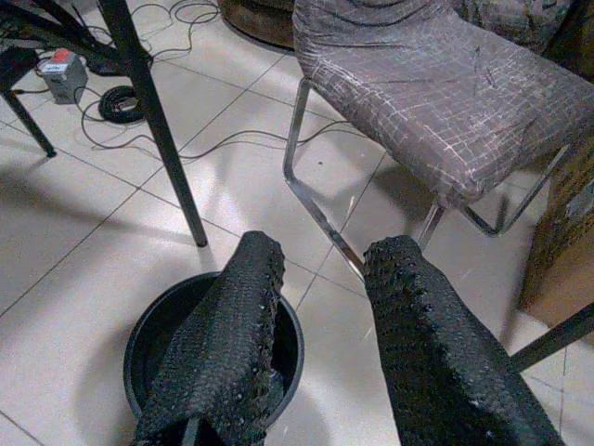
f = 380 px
the spot at 152,208 distance from viewpoint (metres):
0.977
sensor-to-spot at 54,268 distance (metres):
0.872
the spot at 279,172 camera range (metres):
1.055
the spot at 261,196/the spot at 520,137 closer to camera:
spot at 520,137
sensor-to-spot at 574,123 distance (metres):
0.599
